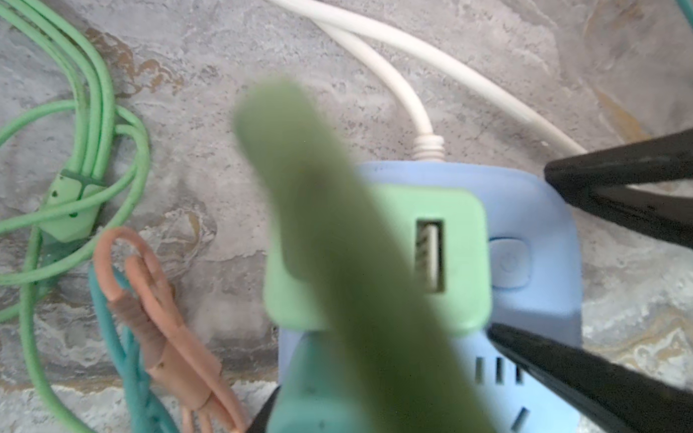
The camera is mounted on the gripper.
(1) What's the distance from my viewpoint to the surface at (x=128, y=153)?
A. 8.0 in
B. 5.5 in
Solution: B
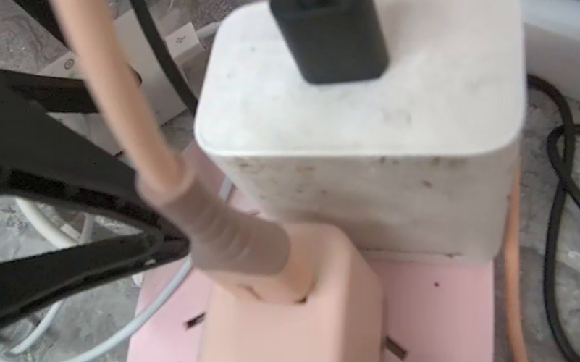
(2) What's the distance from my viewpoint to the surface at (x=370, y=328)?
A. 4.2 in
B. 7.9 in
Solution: A
